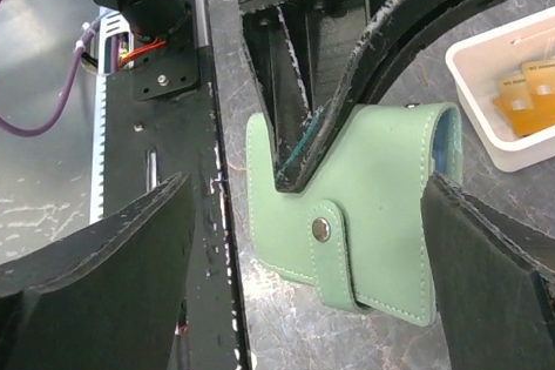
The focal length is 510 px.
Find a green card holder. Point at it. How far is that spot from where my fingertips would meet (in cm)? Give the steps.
Where the fingertips would meet: pixel (307, 182), depth ≈ 15.0 cm
Green card holder: pixel (338, 234), depth ≈ 20.4 cm
Forward = object depth − fingertip depth = 20.4 − 15.0 = 5.4 cm
Right of the fingertips ≈ 1.2 cm
Down from the fingertips ≈ 2.7 cm
Distance = √(forward² + right² + down²) = √(5.4² + 1.2² + 2.7²) = 6.2 cm
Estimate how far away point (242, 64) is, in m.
0.51
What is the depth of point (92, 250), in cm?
8.8
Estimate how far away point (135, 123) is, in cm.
49.8
